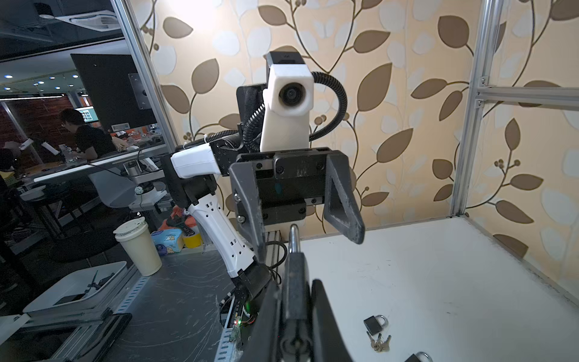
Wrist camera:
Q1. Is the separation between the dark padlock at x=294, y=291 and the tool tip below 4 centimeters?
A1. Yes

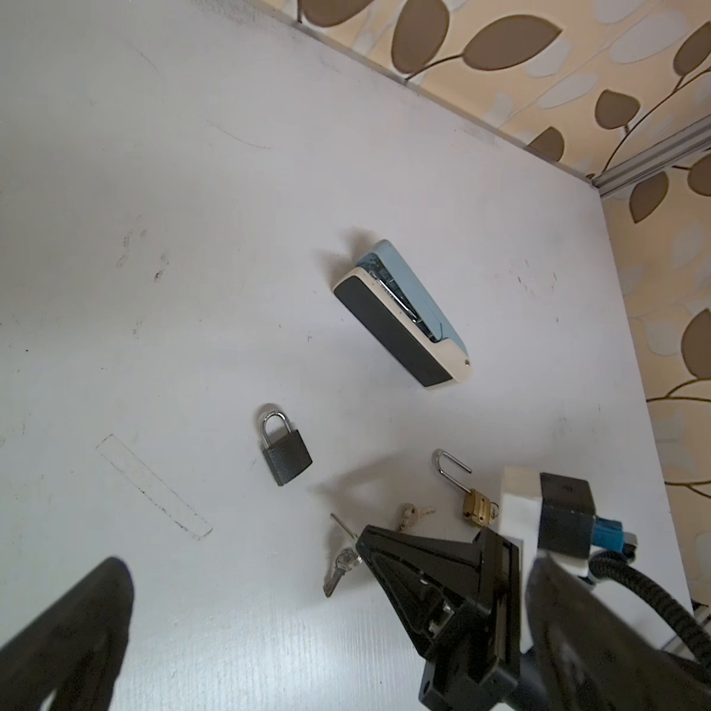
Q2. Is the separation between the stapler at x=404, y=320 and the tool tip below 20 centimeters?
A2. No

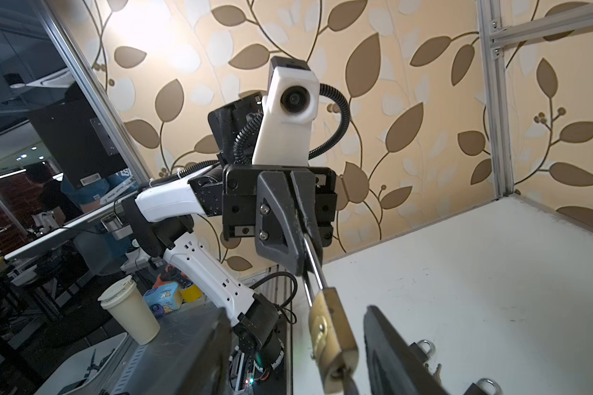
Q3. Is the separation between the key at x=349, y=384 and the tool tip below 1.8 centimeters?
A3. No

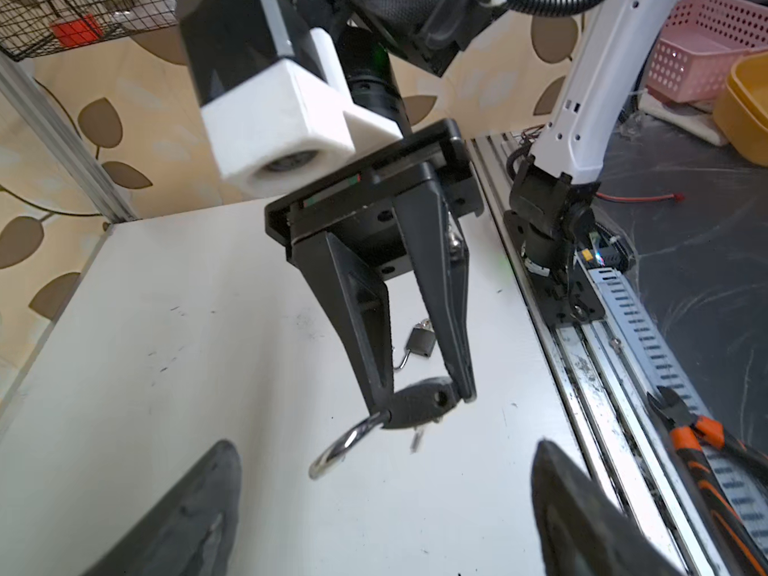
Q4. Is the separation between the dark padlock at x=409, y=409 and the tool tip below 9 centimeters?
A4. Yes

